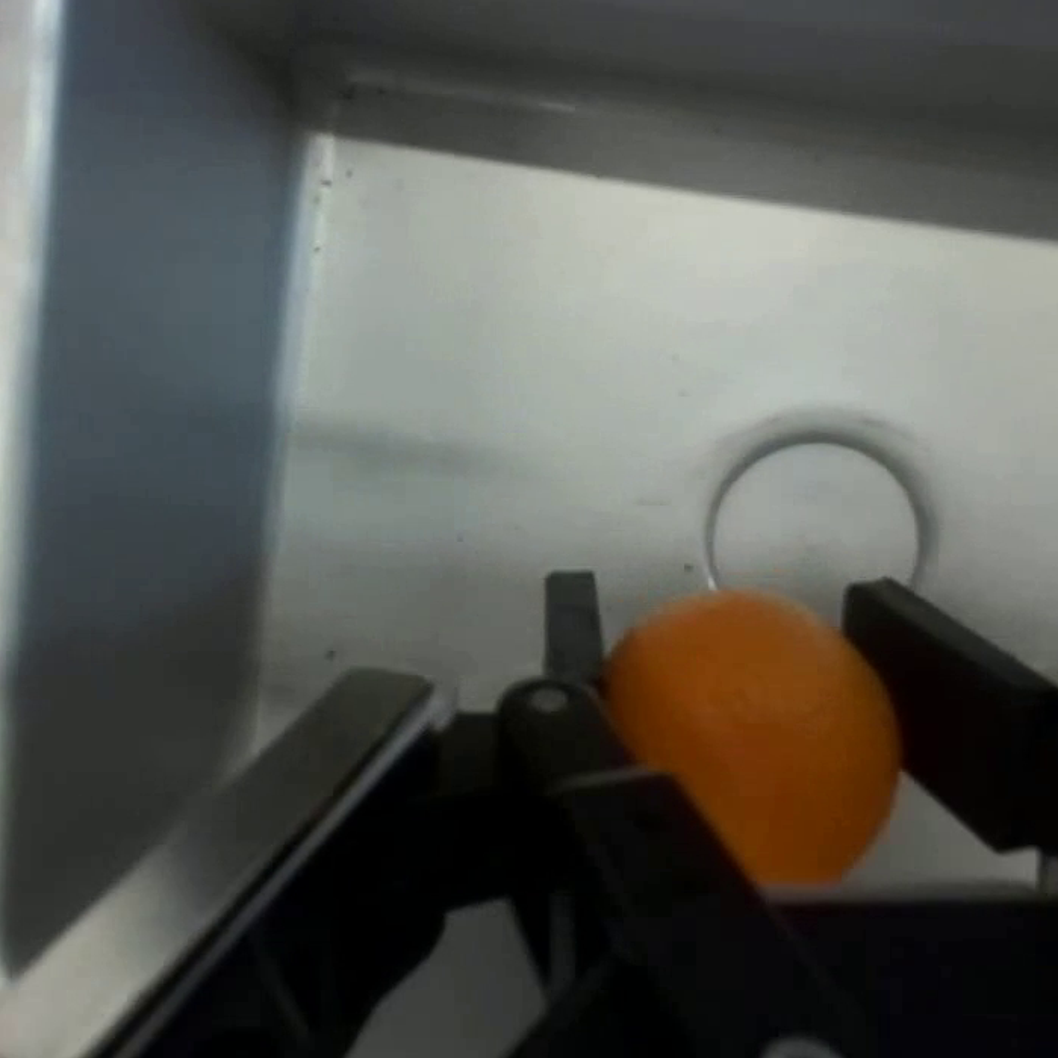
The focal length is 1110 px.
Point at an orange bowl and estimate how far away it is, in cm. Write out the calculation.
Position in the image: (754, 746)
Edges: (659, 611), (874, 839)
Size in pixels = √((874 − 659)² + (839 − 611)²) = 313 px
Physical size ≈ 3.8 cm
Depth = focal length × physical size ÷ size in pixels = 1110 × 3.8 ÷ 313 = 13.5 cm
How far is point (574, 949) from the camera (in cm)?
10.1
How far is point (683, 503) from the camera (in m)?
0.21
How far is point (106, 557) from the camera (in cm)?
17.6
